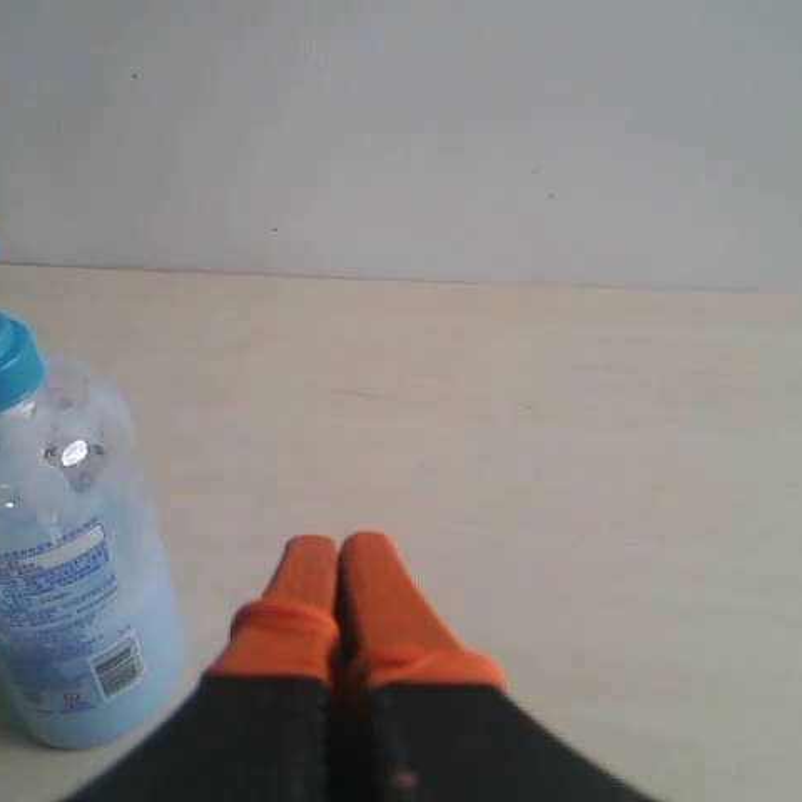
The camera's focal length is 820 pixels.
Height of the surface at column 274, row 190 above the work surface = 8 cm.
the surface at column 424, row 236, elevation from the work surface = 4 cm.
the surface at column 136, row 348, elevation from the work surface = 0 cm.
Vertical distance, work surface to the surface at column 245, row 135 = 12 cm.
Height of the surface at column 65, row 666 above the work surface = 7 cm.
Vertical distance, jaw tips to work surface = 28 cm.
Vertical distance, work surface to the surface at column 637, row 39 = 19 cm.
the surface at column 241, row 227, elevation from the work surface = 4 cm.
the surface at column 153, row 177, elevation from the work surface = 8 cm.
